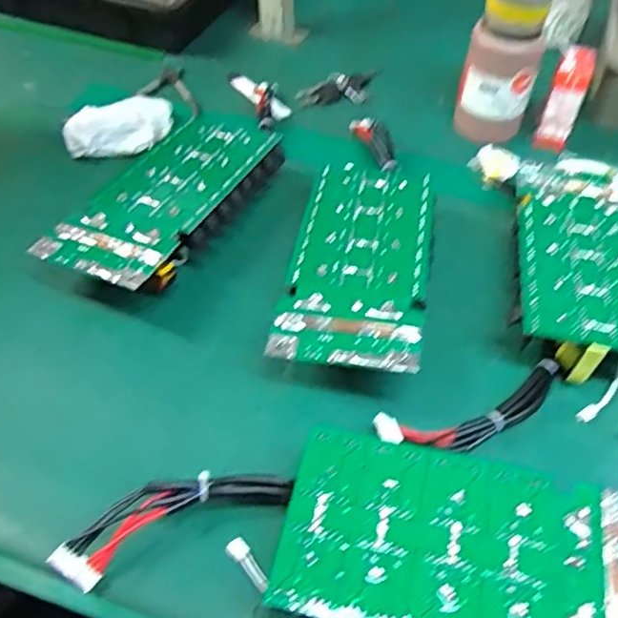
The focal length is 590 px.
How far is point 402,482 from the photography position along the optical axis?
421 mm

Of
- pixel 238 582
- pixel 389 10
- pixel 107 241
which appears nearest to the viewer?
pixel 238 582

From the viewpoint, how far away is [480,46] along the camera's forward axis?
70.3 cm

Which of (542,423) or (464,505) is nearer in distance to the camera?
(464,505)

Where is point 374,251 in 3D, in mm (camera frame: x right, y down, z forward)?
(64, -56, 572)

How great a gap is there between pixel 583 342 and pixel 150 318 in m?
0.397

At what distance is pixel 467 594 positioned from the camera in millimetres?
375

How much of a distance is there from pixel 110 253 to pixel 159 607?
30.6 cm

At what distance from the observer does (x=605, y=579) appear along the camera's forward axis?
37.8 centimetres

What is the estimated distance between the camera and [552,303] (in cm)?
51.5

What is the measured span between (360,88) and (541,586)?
2.235 feet

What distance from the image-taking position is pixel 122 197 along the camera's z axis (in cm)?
61.1

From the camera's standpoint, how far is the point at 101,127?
0.726 metres

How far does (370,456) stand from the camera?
0.435m

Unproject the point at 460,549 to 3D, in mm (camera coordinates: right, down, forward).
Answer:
(103, 164, 392)

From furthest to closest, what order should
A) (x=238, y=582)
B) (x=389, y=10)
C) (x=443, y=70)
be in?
(x=389, y=10) → (x=443, y=70) → (x=238, y=582)

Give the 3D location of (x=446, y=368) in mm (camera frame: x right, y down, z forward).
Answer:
(132, 57, 555)

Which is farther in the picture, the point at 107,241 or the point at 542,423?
the point at 107,241

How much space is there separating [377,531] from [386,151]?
0.473m

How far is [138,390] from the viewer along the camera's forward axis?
0.519 metres

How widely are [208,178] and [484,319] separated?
321mm

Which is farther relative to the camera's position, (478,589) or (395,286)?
(395,286)

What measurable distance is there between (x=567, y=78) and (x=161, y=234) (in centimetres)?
51.3
